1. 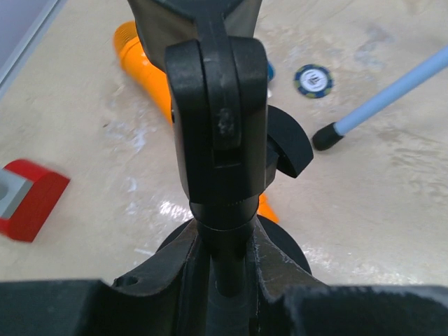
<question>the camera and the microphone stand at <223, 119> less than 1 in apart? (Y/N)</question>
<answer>N</answer>
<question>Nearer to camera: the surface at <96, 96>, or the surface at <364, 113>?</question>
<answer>The surface at <364, 113></answer>
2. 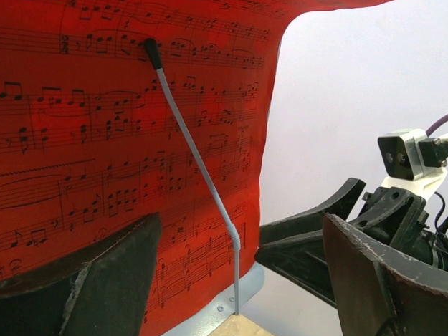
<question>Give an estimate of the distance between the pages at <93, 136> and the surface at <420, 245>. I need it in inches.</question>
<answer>9.7 in</answer>
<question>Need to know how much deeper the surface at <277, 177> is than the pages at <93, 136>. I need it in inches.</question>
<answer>21.7 in</answer>
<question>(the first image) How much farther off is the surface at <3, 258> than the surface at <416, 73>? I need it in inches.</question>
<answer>2.2 in</answer>
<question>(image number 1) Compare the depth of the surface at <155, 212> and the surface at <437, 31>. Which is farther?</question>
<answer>The surface at <437, 31></answer>
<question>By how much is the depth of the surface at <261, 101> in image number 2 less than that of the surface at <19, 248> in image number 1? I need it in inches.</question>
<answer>1.9 in</answer>
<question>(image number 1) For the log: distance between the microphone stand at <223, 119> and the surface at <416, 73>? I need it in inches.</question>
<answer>8.5 in</answer>
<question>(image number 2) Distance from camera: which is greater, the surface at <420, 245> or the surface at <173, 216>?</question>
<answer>The surface at <420, 245></answer>
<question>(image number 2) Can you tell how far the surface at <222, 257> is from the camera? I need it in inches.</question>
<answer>9.5 in</answer>
